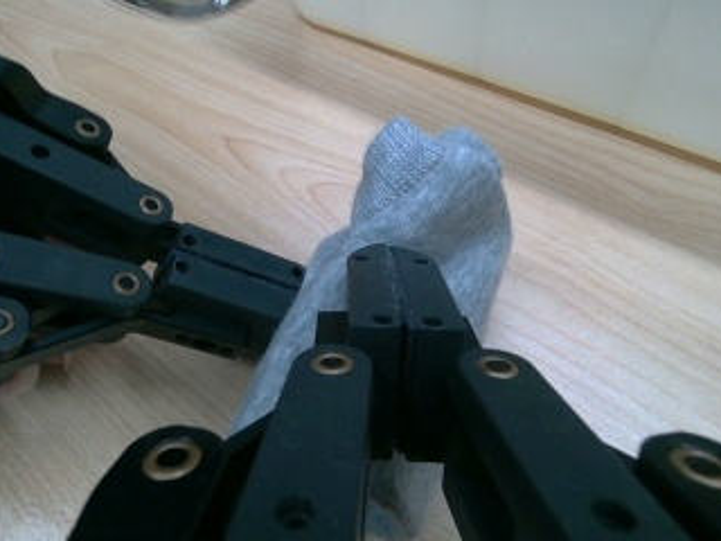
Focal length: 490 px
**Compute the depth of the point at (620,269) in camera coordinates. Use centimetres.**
approximately 14.7 cm

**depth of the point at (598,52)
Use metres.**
approximately 0.163 m

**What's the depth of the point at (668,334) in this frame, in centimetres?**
approximately 13.4 cm

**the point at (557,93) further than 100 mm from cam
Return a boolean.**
true

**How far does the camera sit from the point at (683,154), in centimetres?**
approximately 17.2 cm

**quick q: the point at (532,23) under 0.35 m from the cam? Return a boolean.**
true

